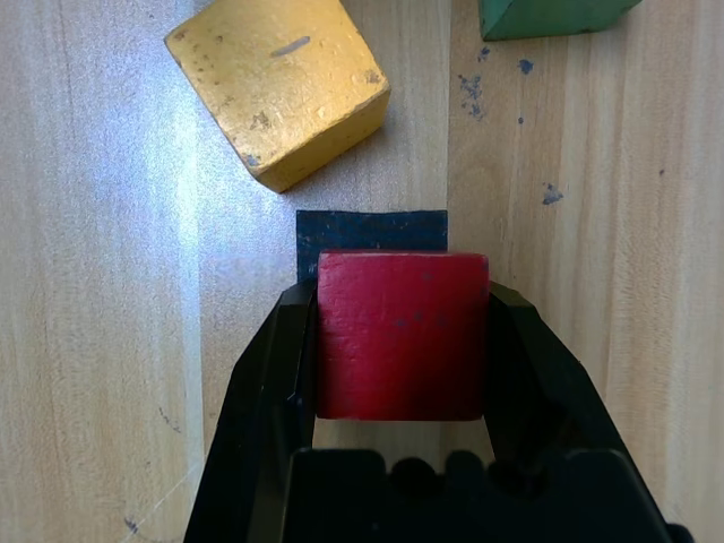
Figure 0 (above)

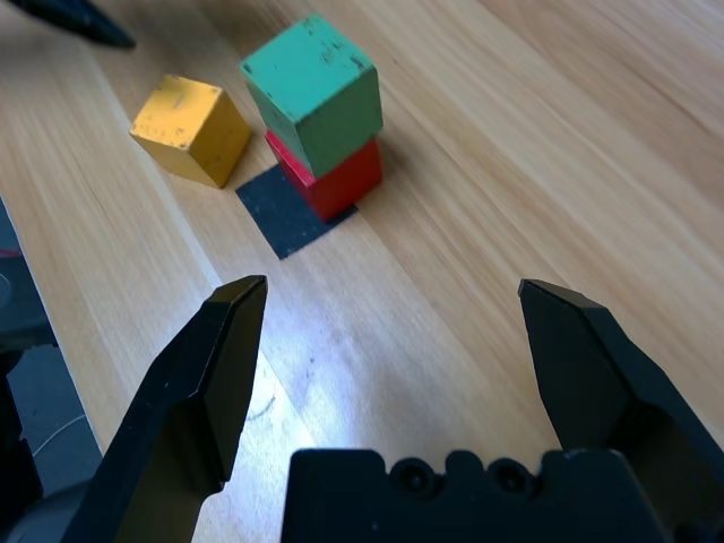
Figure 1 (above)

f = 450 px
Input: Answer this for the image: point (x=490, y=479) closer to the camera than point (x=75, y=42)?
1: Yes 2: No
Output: 1
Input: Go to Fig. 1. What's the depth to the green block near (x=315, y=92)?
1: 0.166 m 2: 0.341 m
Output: 1
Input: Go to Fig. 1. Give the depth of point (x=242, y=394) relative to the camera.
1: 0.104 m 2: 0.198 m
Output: 1
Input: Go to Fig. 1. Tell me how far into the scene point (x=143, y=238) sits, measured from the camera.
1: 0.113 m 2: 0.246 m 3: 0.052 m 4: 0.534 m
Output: 2
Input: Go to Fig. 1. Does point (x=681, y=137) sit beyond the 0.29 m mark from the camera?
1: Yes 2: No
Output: 2
